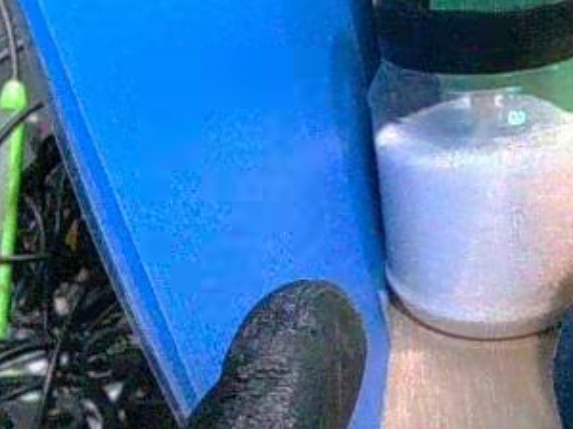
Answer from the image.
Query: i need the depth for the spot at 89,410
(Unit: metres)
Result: 0.338 metres, roughly.
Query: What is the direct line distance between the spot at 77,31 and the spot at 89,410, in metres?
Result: I get 0.238 metres.
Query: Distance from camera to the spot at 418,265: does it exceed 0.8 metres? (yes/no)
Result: no
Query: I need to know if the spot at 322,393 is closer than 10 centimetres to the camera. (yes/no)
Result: yes
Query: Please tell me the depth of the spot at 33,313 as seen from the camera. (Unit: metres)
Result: It's 0.405 metres away.
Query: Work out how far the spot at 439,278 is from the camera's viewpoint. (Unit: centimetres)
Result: Approximately 36.9 centimetres.
